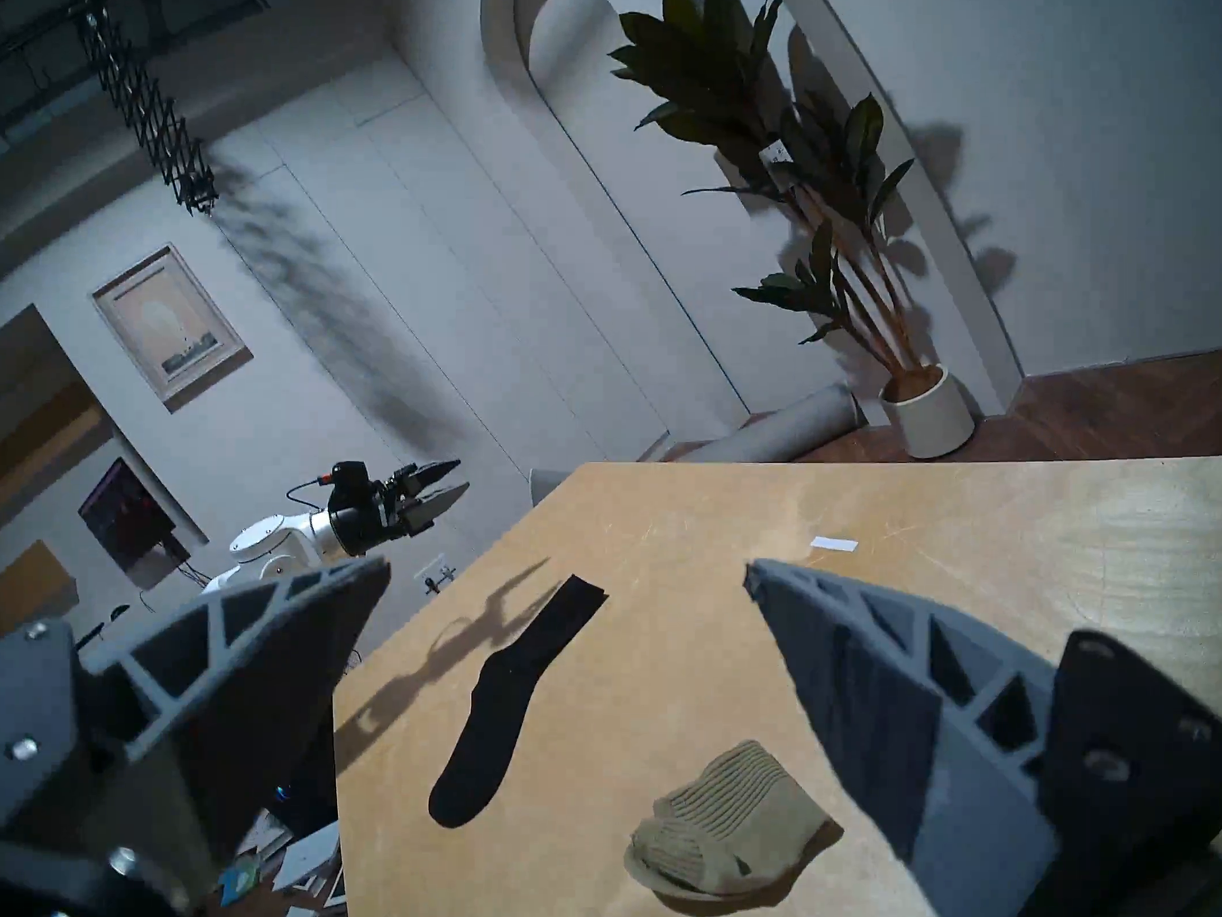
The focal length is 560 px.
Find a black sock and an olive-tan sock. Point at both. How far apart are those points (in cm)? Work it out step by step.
Black sock: at (517, 702), depth ≈ 53.2 cm
Olive-tan sock: at (725, 834), depth ≈ 27.8 cm
Difference in the image plane ≈ 14.5 cm
Depth difference = 53.2 - 27.8 = 25.4 cm
Straight-line distance = √(difference in the image plane² + depth difference²) = √(14.5² + 25.4²) = 29.2 cm
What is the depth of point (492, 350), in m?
2.680
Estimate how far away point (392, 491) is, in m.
0.687
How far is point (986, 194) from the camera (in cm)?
139.4
